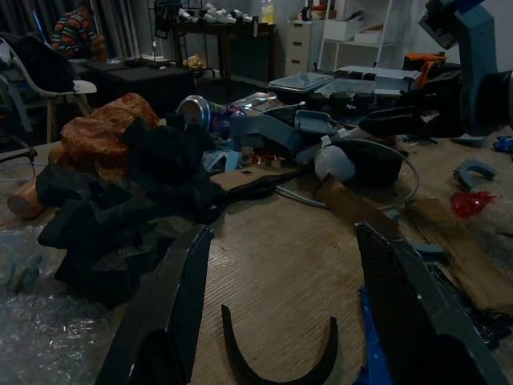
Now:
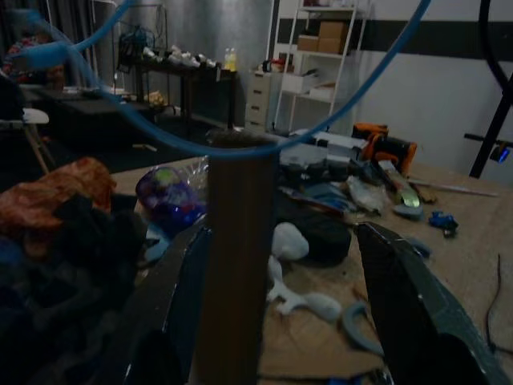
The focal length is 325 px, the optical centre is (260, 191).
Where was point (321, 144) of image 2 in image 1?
[367, 78]
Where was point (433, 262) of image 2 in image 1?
[497, 184]
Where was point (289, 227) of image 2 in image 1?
[335, 150]
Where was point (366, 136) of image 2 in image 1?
[419, 67]
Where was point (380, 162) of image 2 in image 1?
hidden
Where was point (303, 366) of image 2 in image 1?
[354, 271]
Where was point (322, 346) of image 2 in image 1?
hidden
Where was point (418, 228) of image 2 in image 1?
[480, 152]
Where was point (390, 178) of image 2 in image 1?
hidden
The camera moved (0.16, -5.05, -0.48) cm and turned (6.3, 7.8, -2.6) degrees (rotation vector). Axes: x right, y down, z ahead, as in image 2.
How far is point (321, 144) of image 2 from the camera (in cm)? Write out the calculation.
Match in image 1: (367, 78)
Lens distortion: small
Without the rotation = (367, 78) rotated by (-6.3, -7.8, 2.6) degrees = (321, 124)
Disparity in y = 124 - 144 = -20 px
Pixels from centre = 124 - 191 = -67 px
Depth = (focal length * move down - pixels from centre * move ahead) / disparity = (325 * (-5.05) - (-67) * (-0.48)) / (-20) = (-1641.25 - 32.16) / (-20) = -1673.41 / (-20) = 83.7 cm
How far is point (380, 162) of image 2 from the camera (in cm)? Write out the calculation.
Match in image 1: hidden, so can't triangulate
Estimated depth ≈ 73.9 cm
